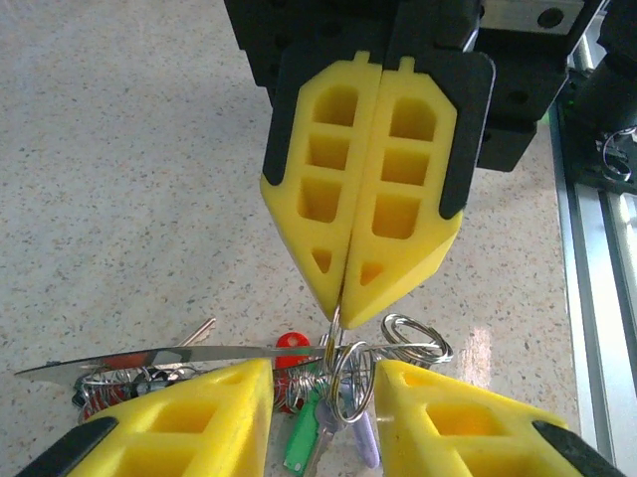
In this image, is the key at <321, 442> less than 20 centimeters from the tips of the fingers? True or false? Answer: True
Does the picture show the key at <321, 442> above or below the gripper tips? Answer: Below
